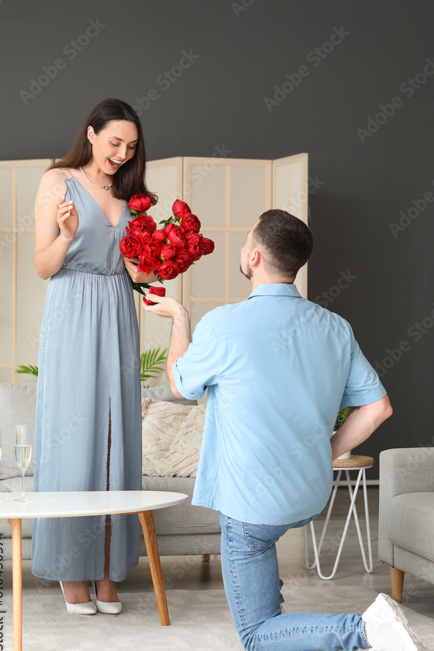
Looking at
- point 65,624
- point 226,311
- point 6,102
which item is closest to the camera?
point 226,311

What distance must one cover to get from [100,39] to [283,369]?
15.2 ft

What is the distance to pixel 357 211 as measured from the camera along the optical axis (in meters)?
6.22

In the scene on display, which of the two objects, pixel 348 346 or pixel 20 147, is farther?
pixel 20 147

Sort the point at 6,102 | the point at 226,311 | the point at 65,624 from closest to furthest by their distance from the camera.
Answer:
the point at 226,311 → the point at 65,624 → the point at 6,102

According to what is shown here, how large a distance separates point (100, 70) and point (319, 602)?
4470 mm

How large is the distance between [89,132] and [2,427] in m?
1.52

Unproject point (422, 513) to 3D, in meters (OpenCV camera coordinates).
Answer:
(0.78, 0.72, 2.92)

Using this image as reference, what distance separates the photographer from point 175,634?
8.64 ft

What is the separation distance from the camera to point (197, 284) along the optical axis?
5.57 meters

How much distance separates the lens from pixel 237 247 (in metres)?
5.63

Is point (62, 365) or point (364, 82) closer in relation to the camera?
point (62, 365)

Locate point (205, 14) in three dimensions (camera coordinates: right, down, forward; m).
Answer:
(-0.09, -2.43, 6.11)

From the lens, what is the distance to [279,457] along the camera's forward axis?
2164mm

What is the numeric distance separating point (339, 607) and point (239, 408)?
124 cm

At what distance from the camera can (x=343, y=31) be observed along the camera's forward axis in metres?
6.26

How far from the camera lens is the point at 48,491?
2.74m

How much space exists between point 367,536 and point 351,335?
2083 millimetres

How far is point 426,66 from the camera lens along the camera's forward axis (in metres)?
6.38

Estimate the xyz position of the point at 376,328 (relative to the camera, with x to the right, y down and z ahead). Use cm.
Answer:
(128, 2, 622)

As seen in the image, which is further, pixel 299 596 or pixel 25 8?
pixel 25 8

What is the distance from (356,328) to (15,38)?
3.47 metres

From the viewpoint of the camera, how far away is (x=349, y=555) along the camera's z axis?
3910 mm
